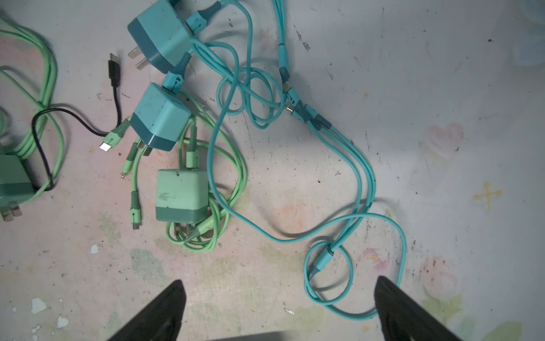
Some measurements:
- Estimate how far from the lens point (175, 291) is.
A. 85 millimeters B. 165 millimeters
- A. 85 millimeters
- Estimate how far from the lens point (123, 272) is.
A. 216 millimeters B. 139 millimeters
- A. 216 millimeters
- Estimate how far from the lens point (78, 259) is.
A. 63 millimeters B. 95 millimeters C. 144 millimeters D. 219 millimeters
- D. 219 millimeters
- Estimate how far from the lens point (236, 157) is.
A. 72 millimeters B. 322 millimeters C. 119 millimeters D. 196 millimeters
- D. 196 millimeters
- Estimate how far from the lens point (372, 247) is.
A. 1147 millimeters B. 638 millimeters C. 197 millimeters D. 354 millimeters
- C. 197 millimeters
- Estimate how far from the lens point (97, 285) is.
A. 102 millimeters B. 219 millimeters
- B. 219 millimeters
